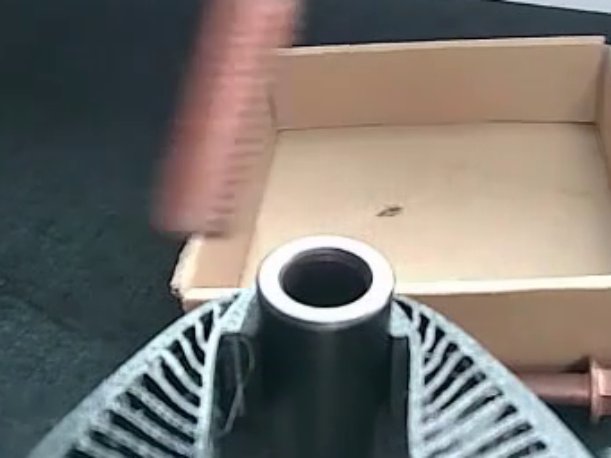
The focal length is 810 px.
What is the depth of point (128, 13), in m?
0.507
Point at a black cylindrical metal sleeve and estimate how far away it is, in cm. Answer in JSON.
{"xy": [323, 385], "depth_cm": 11.7}
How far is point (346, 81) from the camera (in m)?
0.373
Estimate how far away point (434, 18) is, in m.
0.462
